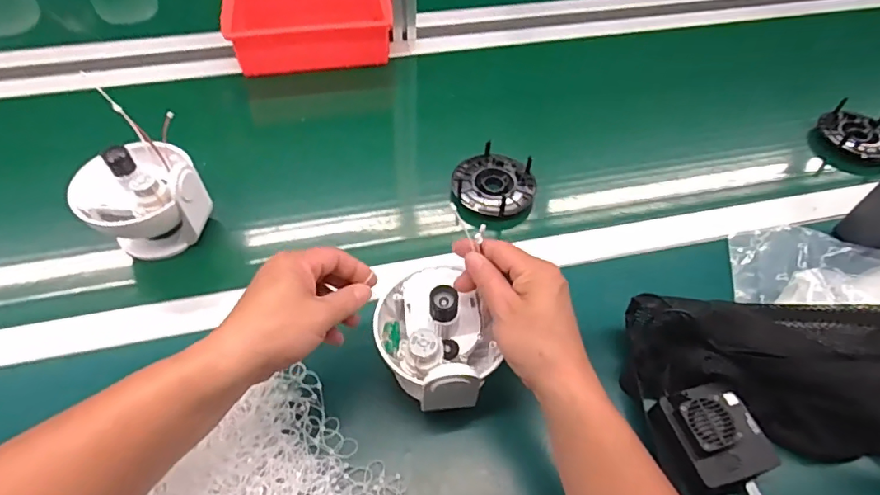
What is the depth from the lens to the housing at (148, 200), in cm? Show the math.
Edges: (66, 200), (212, 200)
Physical span across the line of sight ≈ 15.7 cm
Span in pixels = 212 - 66 = 146 px
Focal length ≈ 500 px
Distance = focal length × physical span / span in pixels = 500 × 15.7 / 146 = 53.8 cm
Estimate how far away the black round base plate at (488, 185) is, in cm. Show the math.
Edges: (450, 181), (536, 181)
Physical span across the line of sight ≈ 10.5 cm
Span in pixels = 536 - 450 = 86 px
Distance = focal length × physical span / span in pixels = 500 × 10.5 / 86 = 61.0 cm
